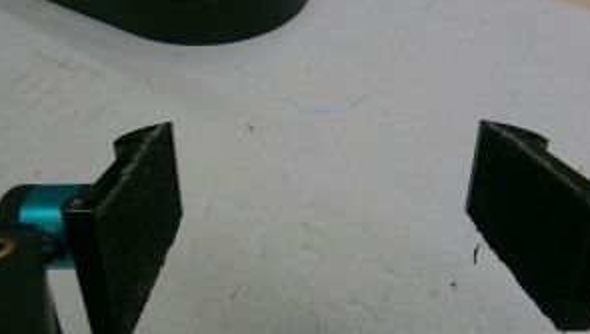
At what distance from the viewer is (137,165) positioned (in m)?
0.087

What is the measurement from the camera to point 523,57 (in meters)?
0.270

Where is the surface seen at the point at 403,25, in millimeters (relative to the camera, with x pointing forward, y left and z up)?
(285, -70, 93)

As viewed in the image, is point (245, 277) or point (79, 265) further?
point (245, 277)

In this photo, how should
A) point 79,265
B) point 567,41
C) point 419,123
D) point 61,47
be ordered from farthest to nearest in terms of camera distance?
point 567,41
point 61,47
point 419,123
point 79,265

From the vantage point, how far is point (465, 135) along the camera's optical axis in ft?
0.735

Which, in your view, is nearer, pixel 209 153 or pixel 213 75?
pixel 209 153

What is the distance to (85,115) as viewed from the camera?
222 mm

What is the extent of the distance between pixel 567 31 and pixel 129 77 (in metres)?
0.280

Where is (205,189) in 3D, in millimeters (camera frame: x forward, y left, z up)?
(195, 40, -10)

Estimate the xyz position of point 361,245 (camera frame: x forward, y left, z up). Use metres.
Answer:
(0.180, -0.027, -0.032)

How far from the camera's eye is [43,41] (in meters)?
0.260

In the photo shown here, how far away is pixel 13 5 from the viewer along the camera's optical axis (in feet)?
0.932

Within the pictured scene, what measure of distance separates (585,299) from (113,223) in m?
0.085

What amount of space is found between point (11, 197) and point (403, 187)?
0.157 metres

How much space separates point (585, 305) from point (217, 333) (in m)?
0.116

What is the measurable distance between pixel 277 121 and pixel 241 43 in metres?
0.071

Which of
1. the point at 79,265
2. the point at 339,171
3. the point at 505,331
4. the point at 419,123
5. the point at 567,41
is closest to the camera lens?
the point at 79,265

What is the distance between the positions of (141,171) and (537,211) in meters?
0.080

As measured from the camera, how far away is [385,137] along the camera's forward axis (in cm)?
22.0

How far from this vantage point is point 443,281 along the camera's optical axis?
17.1cm

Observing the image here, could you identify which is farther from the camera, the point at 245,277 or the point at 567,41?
the point at 567,41

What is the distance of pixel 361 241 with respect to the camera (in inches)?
7.13
